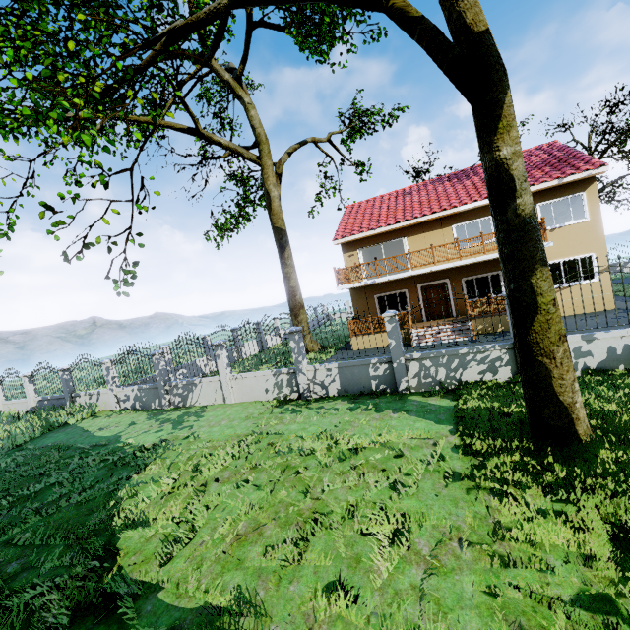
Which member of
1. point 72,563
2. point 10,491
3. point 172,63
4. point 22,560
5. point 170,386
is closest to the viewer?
point 72,563

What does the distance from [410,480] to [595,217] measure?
695 inches

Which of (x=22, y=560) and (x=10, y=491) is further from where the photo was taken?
(x=10, y=491)

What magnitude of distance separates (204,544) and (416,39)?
858 cm

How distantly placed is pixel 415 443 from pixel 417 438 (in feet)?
0.65

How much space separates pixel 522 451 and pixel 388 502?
7.80ft

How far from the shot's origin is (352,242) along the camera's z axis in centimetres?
1978

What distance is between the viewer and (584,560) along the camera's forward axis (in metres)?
3.05

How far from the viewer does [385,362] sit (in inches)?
377

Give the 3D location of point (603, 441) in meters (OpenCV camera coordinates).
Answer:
(4.35, 1.90, 4.74)

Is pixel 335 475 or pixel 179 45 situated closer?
pixel 335 475

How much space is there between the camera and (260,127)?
738 inches

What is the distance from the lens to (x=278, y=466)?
6215 millimetres

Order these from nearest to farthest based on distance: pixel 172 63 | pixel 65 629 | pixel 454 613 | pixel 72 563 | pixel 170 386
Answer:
pixel 454 613 < pixel 65 629 < pixel 72 563 < pixel 170 386 < pixel 172 63

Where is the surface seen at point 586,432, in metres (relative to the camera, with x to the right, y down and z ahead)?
(4.23, 1.83, 4.91)

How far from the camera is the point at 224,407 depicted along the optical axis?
1123 centimetres

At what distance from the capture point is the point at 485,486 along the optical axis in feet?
14.6

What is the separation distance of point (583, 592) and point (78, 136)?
404 inches

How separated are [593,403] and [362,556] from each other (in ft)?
17.5

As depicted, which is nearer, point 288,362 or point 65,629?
point 65,629

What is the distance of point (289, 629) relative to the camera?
303 cm

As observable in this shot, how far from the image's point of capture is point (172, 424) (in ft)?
33.9

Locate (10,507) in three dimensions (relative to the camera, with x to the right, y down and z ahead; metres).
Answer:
(-6.46, 4.08, 6.68)
